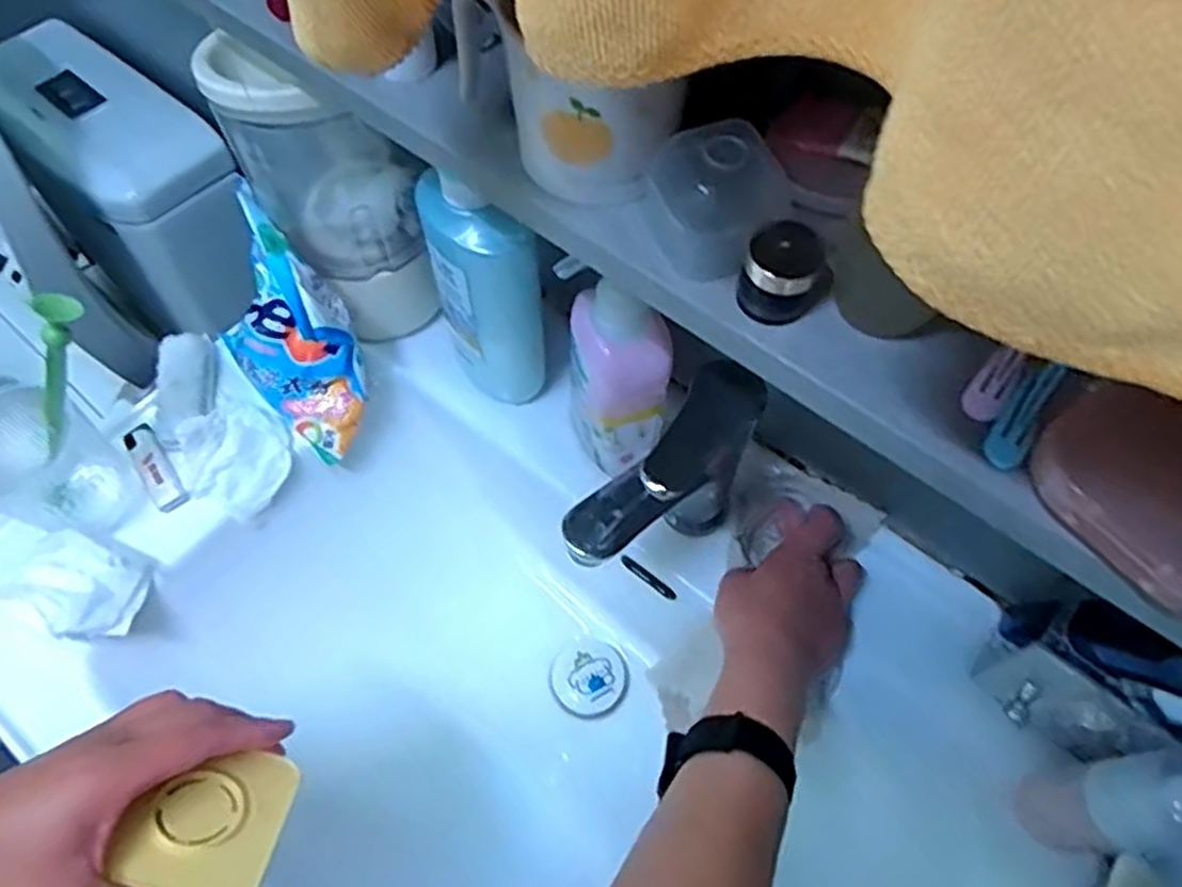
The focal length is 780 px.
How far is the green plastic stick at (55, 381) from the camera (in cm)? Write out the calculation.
Endpoints: (38, 293), (56, 455)
Real size ≈ 10.7 cm
Apparent size = √((56 − 38)² + (455 − 293)²) = 163 px
Depth = focal length × real size ÷ apparent size = 780 × 10.7 ÷ 163 = 51.2 cm
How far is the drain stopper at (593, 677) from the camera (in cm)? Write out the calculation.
Endpoints: (587, 637), (587, 719)
Real size ≈ 7.1 cm
Apparent size = 719 − 637 = 82 px
Depth = focal length × real size ÷ apparent size = 780 × 7.1 ÷ 82 = 67.5 cm
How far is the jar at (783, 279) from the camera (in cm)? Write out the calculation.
Endpoints: (783, 220), (783, 325)
Real size ≈ 4.0 cm
Apparent size = 325 − 220 = 105 px
Depth = focal length × real size ÷ apparent size = 780 × 4.0 ÷ 105 = 29.7 cm
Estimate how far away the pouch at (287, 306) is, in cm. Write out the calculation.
Endpoints: (242, 181), (335, 463)
Real size ≈ 22.4 cm
Apparent size = √((335 − 242)² + (463 − 181)²) = 297 px
Depth = focal length × real size ÷ apparent size = 780 × 22.4 ÷ 297 = 58.8 cm
